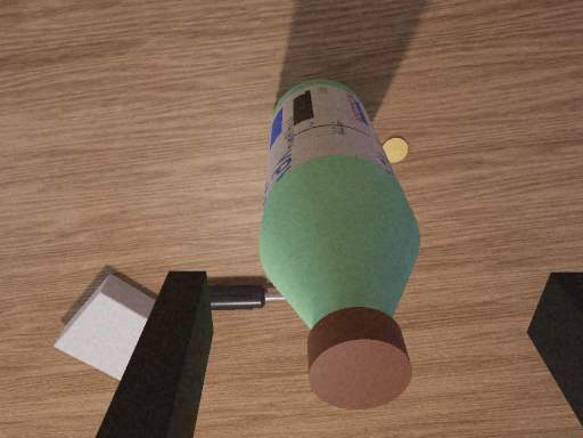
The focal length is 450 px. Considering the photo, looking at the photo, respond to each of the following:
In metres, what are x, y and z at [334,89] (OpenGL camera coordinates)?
(0.026, 0.079, -0.276)

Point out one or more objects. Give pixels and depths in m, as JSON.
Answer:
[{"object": "screwdriver", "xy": [240, 297], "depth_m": 0.367}, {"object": "coin", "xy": [395, 148], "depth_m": 0.319}, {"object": "bottle", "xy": [338, 242], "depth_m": 0.154}, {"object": "box", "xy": [107, 326], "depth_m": 0.374}]

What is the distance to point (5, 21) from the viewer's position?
0.908 feet

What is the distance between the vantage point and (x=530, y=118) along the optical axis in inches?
12.19

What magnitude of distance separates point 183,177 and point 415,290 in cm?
21.4

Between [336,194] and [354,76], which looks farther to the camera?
[354,76]

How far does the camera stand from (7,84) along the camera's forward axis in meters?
0.297

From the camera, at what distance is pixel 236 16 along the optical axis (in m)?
0.276

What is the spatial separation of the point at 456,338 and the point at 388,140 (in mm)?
211

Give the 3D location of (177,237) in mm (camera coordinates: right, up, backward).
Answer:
(-91, -15, -359)

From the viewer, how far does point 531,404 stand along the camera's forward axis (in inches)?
18.34

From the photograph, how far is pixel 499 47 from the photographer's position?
0.286 meters

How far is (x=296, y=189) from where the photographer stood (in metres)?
0.171

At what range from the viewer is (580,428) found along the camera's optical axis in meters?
0.487

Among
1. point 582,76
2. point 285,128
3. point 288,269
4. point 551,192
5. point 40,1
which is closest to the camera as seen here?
point 288,269

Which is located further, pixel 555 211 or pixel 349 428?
pixel 349 428

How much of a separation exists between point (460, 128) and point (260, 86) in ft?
0.463

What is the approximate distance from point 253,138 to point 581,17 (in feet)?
0.719
